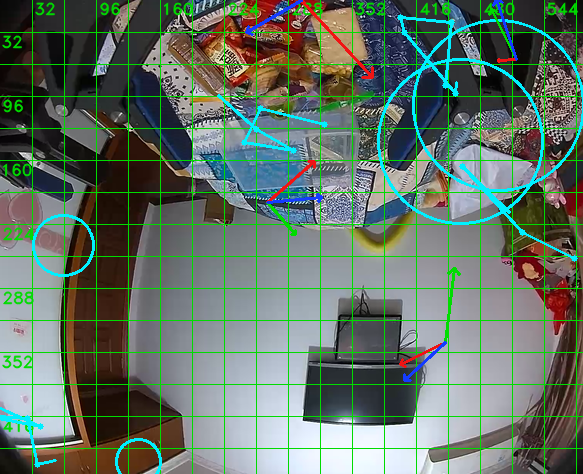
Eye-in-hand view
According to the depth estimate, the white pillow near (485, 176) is 26 inches from the camera.
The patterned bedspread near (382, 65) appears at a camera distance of 11 inches.
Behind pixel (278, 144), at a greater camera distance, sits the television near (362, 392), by 26 inches.
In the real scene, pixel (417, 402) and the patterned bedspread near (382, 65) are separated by 64 inches, point to point.
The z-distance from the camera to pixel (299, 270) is 62 inches.
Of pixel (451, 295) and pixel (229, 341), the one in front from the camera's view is pixel (451, 295).
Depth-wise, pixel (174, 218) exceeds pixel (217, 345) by 19 inches.
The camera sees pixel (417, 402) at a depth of 40 inches.
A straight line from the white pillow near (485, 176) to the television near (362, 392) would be 52 inches long.
